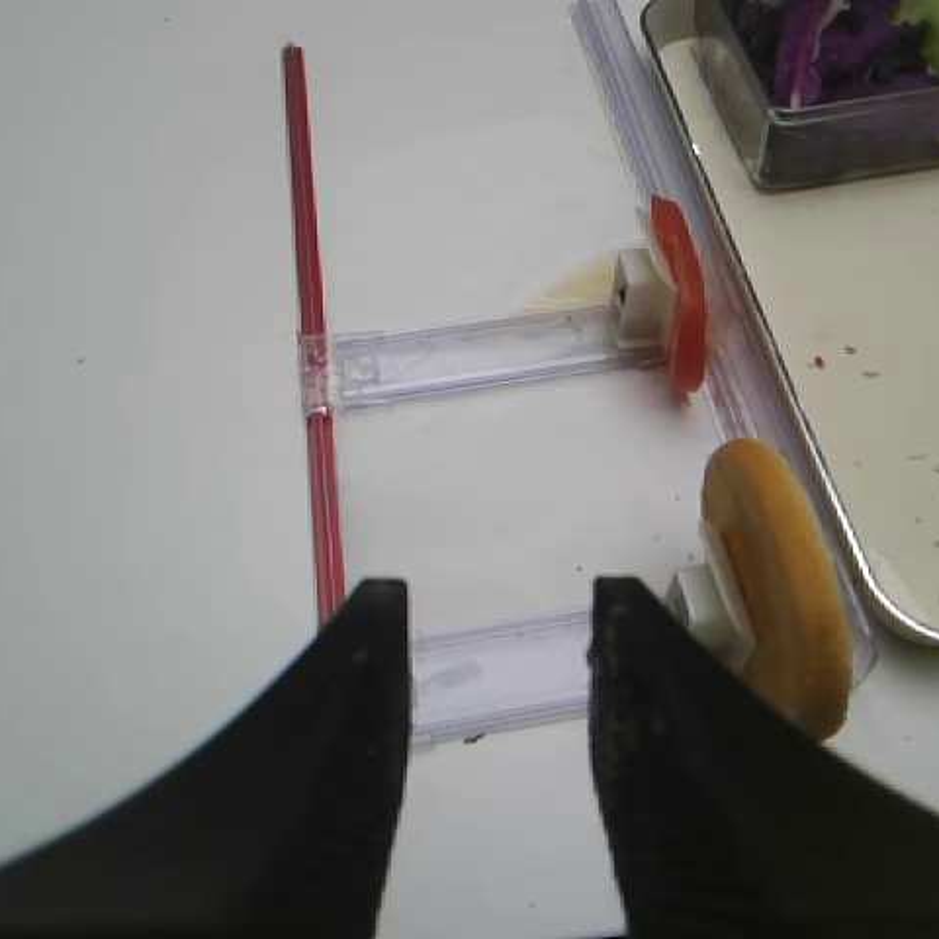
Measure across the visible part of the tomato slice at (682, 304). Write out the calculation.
Actual span ≈ 7.9 cm
Edge pixels: (672, 202), (692, 391)
Span in pixels = √((692 − 672)² + (391 − 202)²) = 190 px
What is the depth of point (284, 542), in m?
0.366
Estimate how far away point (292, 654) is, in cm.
34.2
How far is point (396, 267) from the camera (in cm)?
44.2
